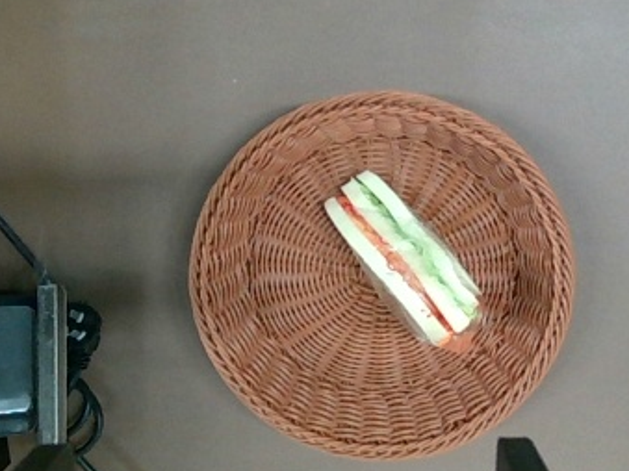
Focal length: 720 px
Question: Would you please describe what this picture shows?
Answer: A wrapped sandwich with red and green fillings lies in a round brown woven basket on a plain greyish surface, with a metal device and black cables at the left edge.

Question: How far is it from point (184, 241) over to the sandwich at (401, 258)?
Answer: 20.4 cm

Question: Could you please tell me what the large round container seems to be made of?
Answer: Woven brown wicker or a wicker-like material

